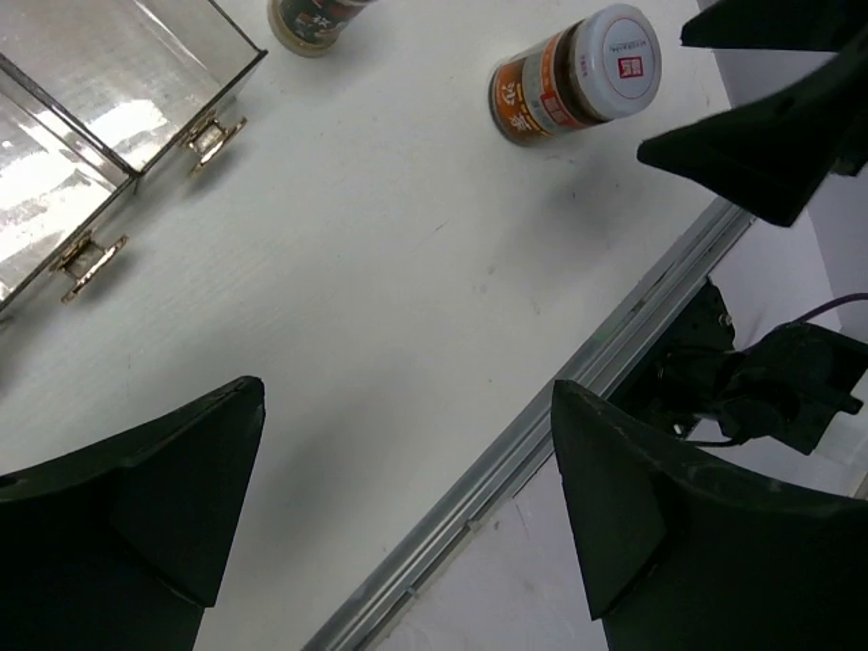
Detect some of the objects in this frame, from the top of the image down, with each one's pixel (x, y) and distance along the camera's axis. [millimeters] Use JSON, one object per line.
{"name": "glass spice jar", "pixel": [606, 67], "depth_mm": 298}
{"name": "clear glass box", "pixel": [94, 94], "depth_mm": 258}

